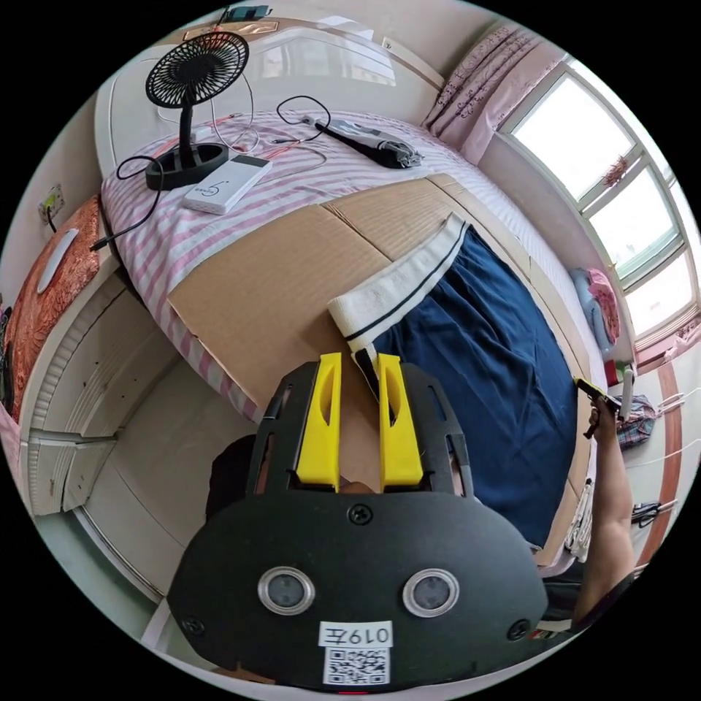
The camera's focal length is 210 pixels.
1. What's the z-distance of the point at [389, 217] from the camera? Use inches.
20.5 in
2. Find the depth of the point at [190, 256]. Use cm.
31.2 cm
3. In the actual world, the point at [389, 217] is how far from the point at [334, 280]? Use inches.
12.8 in
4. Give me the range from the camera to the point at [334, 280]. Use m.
0.381 m
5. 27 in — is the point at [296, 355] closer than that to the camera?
yes
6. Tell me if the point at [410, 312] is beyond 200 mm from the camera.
yes
